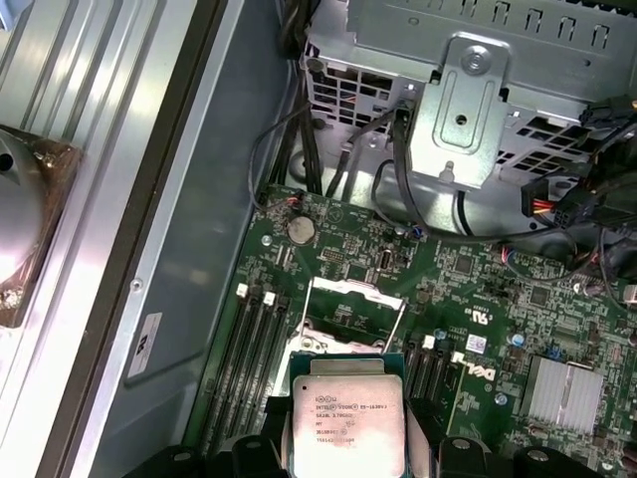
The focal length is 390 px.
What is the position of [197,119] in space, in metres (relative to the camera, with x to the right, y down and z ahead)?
(-0.048, -0.049, 0.156)

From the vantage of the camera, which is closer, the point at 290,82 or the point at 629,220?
the point at 629,220

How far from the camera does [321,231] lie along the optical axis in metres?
0.30

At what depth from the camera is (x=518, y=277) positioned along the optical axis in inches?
11.36

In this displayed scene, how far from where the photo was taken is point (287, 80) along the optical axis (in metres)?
0.30

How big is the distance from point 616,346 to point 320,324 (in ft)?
0.70

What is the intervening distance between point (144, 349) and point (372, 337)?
0.16m

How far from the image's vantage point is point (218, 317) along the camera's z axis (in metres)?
0.29

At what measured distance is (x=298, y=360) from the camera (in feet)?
0.50

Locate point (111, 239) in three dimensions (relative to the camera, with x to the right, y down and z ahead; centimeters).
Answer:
(-17.4, -0.4, 32.9)

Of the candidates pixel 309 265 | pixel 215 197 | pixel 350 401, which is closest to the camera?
pixel 350 401

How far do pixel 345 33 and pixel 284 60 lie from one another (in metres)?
0.06

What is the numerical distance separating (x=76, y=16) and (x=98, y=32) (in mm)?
26

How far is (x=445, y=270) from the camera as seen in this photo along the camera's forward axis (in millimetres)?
292

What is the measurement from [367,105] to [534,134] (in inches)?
4.31

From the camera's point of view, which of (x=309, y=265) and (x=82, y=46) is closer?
(x=309, y=265)

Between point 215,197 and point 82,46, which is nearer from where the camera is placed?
point 215,197

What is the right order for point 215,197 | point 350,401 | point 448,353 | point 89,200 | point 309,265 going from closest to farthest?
point 350,401, point 215,197, point 448,353, point 309,265, point 89,200

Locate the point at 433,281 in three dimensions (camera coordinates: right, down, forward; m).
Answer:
(0.085, 0.027, 0.291)

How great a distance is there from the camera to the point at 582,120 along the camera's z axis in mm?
216

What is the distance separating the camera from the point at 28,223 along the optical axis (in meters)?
0.31

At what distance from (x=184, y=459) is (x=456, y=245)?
0.799 feet

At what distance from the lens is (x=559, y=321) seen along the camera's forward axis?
28.3 cm
